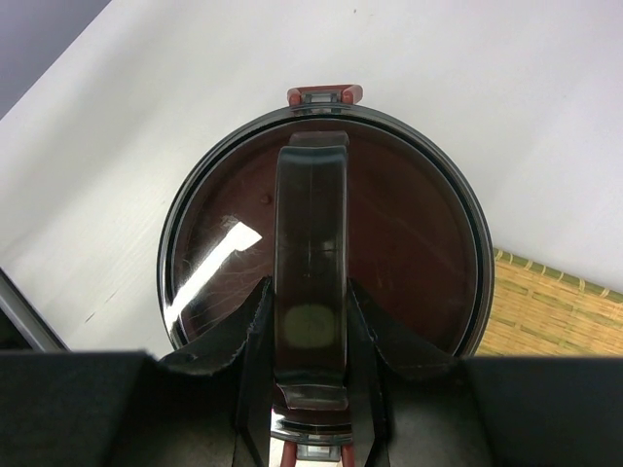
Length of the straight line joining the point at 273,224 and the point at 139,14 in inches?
About 18.6 in.
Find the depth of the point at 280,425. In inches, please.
About 6.0 in.
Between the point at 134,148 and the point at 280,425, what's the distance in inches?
About 16.2 in.
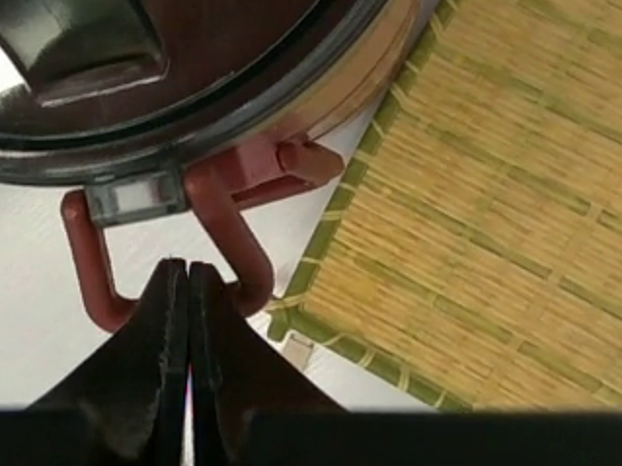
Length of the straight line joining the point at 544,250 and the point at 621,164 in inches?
About 2.0 in.
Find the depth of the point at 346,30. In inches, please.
About 5.5 in.
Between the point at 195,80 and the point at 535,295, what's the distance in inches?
About 10.4 in.
